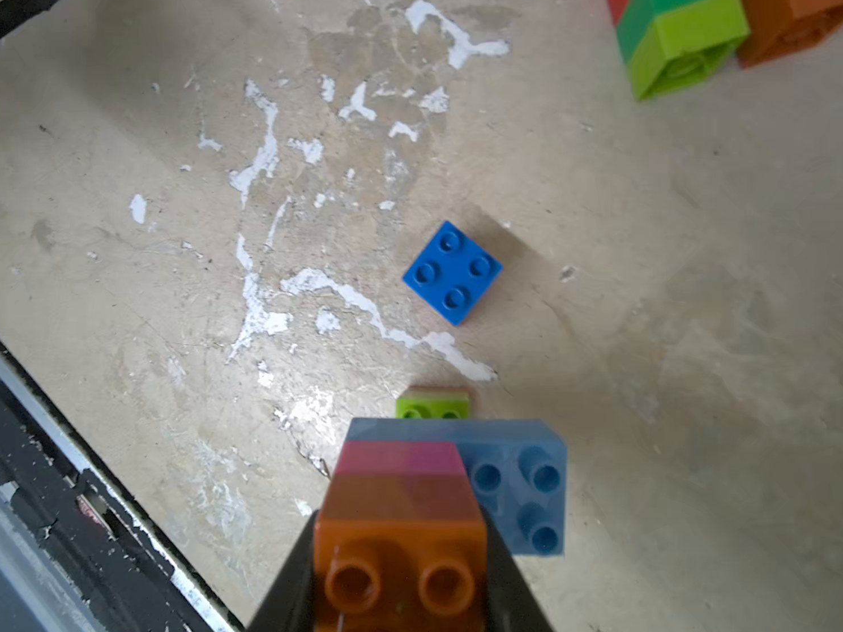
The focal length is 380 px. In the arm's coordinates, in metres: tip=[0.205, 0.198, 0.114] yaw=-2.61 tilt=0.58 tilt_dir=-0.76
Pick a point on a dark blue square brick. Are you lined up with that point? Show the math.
Dark blue square brick: pixel (453, 269)
Spot straight below the gripper: (395, 530)
Offset right in the image ≈ 0.013 m
Offset up in the image ≈ 0.074 m
Image right, in the arm's axes = (cos(yaw), sin(yaw)) = (cos(-2.61), sin(-2.61)) = (-0.862, -0.507)
Image up, in the arm's axes = (-sin(yaw), cos(yaw)) = (0.507, -0.862)
Move = offset right × image right + offset up × image up = 0.013 × (-0.862, -0.507) + 0.074 × (0.507, -0.862) = (0.026, -0.070) m
Target = tip + move = (0.205, 0.198) + (0.026, -0.070) = (0.231, 0.128) m
Distance to move = √(0.026² + (-0.070)²) = 0.075 m
Lined up (within 0.02 m)? 0.075 ≥ 0.02, so no
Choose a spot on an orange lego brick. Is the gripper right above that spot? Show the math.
Orange lego brick: pixel (401, 527)
Spot straight below the gripper: (395, 530)
Offset right in the image ≈ 0.006 m
Offset up in the image ≈ 0.012 m
Image right, in the arm's axes = (cos(yaw), sin(yaw)) = (cos(-2.61), sin(-2.61)) = (-0.862, -0.507)
Image up, in the arm's axes = (-sin(yaw), cos(yaw)) = (0.507, -0.862)
Move = offset right × image right + offset up × image up = 0.006 × (-0.862, -0.507) + 0.012 × (0.507, -0.862) = (0.001, -0.013) m
Target = tip + move = (0.205, 0.198) + (0.001, -0.013) = (0.206, 0.185) m
Distance to move = √(0.001² + (-0.013)²) = 0.013 m
Lined up (within 0.02 m)? 0.013 < 0.02, so yes
